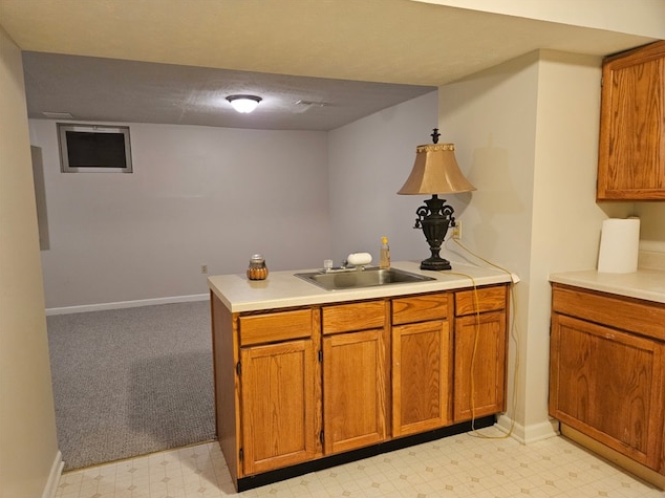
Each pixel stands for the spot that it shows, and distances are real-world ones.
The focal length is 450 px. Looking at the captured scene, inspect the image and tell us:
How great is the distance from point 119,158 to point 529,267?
15.5ft

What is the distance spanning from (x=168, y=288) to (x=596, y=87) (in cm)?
493

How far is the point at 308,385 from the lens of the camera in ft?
6.60

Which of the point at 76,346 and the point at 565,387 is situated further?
the point at 76,346

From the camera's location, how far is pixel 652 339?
189 centimetres

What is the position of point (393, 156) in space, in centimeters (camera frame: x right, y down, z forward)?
(63, -95, 470)

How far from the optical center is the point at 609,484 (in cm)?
201

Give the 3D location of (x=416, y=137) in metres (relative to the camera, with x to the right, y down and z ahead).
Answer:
(0.80, -1.05, 4.29)

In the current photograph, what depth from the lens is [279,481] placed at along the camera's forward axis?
207 cm

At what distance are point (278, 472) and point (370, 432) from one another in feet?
1.51

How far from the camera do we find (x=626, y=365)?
2007mm

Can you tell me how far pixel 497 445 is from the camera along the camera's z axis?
235 cm

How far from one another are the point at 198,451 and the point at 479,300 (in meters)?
1.64

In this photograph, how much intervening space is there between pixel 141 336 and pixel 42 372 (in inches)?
96.1

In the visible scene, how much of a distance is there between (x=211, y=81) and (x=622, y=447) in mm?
3419

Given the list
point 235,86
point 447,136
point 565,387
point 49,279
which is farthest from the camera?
point 49,279

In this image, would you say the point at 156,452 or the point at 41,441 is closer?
the point at 41,441

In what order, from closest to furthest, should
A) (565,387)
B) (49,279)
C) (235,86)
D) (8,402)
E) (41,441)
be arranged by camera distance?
(8,402)
(41,441)
(565,387)
(235,86)
(49,279)

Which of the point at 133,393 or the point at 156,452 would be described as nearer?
the point at 156,452

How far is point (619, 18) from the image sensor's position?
1.94 metres

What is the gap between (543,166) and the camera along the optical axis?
88.8 inches

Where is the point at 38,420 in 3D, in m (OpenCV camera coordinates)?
(-1.22, 0.72, 1.89)

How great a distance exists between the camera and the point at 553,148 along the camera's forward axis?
2.27 meters
